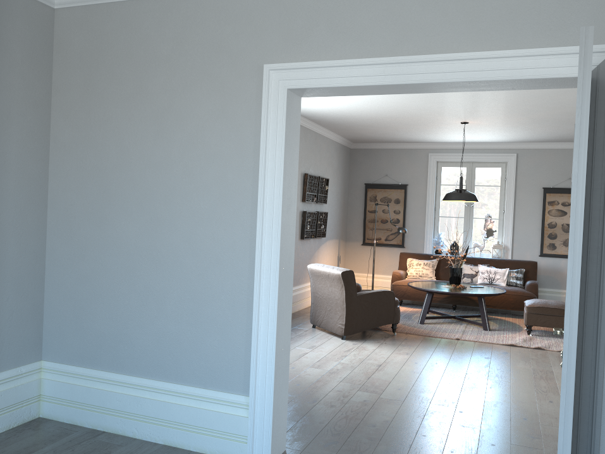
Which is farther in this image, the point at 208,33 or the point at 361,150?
the point at 361,150

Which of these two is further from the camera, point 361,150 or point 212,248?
point 361,150

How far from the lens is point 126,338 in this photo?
3.44 meters

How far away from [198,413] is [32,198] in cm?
170

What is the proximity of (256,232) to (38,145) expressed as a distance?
5.27 feet

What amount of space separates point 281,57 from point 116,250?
155cm

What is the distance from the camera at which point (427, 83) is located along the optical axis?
110 inches

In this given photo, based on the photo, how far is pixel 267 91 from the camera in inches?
120

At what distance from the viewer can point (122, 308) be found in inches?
136

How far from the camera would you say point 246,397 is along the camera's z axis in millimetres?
3142

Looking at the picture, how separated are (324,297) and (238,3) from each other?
411 cm

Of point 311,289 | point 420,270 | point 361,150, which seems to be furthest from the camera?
point 361,150

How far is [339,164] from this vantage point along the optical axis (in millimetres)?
9754

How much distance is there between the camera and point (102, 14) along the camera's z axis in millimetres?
3490

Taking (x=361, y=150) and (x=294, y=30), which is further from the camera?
(x=361, y=150)

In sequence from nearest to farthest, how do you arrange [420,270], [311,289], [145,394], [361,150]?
[145,394]
[311,289]
[420,270]
[361,150]

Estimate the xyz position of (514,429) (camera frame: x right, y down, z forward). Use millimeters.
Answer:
(1435, 1369, 3812)

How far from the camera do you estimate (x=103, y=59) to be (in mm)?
3488

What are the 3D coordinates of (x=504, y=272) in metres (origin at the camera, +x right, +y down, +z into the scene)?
(3.10, 0.70, 8.64)

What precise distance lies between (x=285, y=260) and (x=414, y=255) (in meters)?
6.57

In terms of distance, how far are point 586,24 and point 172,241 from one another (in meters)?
2.41

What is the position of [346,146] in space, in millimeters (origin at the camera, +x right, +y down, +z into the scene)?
(784, -1452, 10100)

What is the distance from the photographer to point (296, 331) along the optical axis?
6.67 metres
